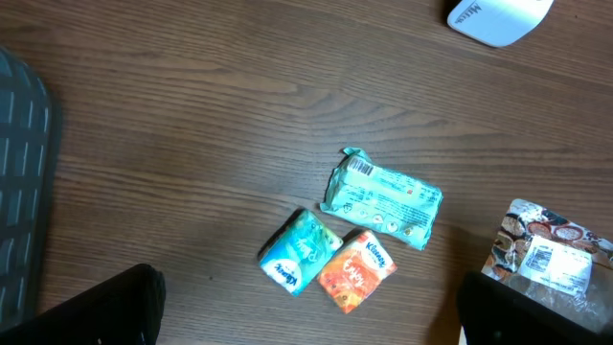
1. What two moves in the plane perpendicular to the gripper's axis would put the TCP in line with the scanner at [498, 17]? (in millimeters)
Move 210 mm to the right and 77 mm up.
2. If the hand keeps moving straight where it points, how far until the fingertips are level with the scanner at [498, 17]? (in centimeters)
30.9 cm forward.
